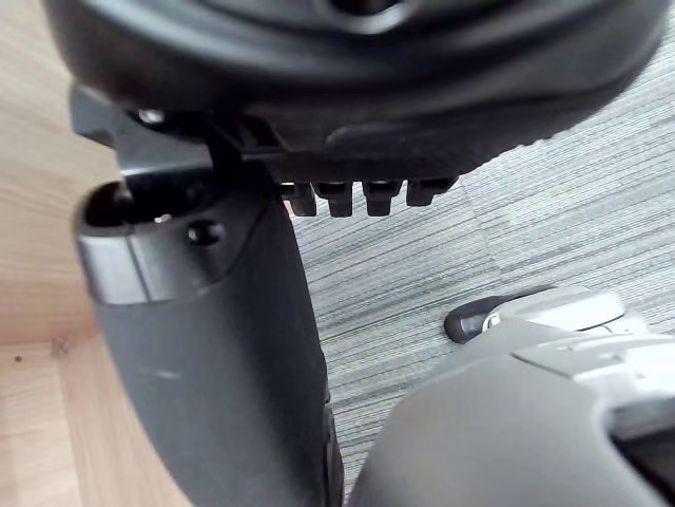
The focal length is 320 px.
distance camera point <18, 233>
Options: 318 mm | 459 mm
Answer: 318 mm
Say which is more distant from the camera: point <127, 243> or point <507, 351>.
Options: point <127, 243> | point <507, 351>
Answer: point <507, 351>
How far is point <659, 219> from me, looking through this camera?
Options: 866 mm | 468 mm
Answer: 468 mm
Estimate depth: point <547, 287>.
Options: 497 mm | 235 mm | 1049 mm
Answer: 497 mm
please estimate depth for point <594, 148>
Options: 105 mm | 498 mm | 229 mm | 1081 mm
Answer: 498 mm
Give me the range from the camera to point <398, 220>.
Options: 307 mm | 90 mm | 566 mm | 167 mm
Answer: 566 mm
